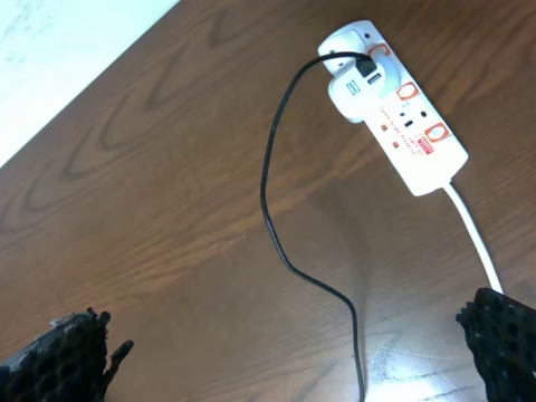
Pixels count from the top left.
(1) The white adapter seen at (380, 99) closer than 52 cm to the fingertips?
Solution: yes
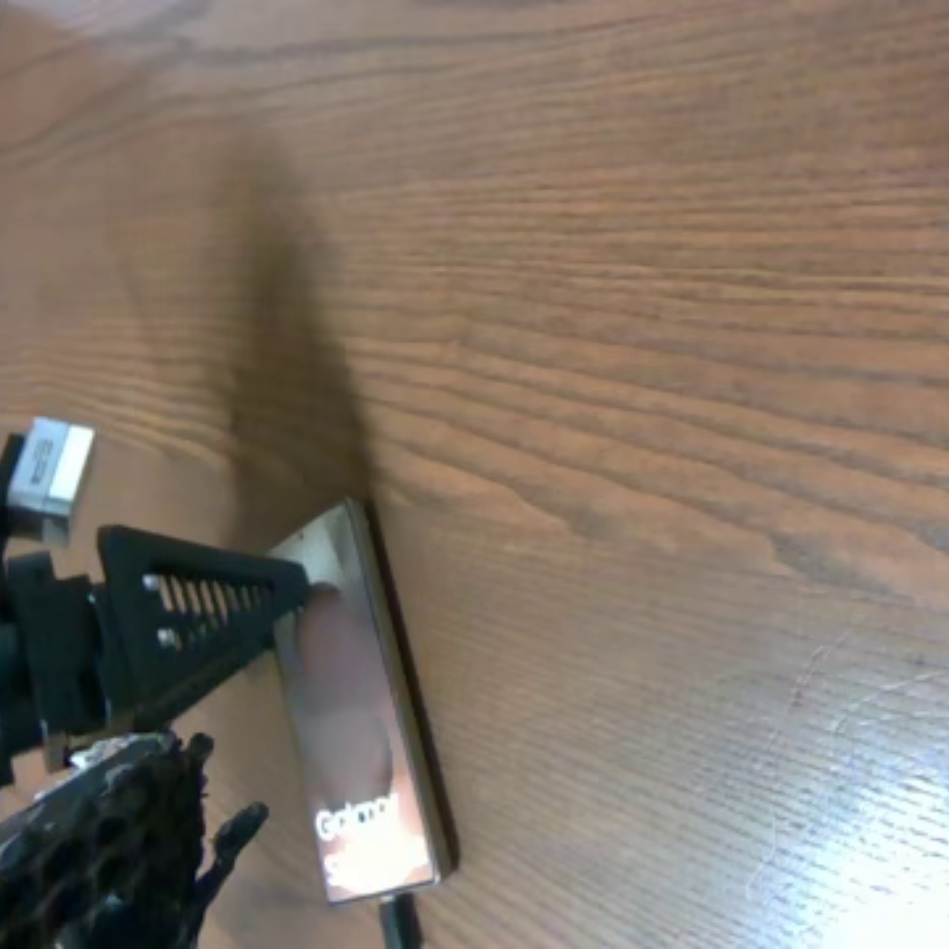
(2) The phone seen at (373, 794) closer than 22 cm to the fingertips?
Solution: no
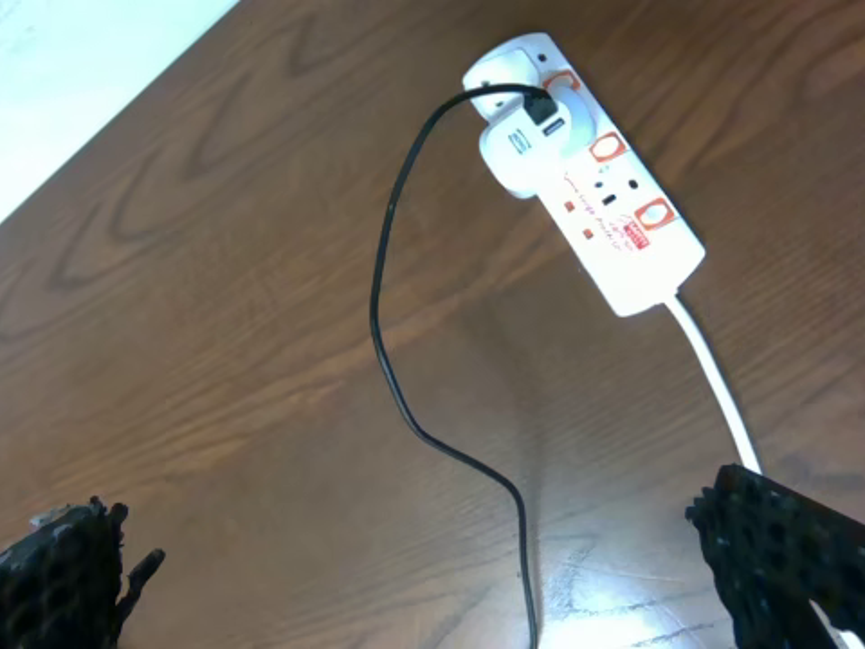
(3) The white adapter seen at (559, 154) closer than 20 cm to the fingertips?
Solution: no
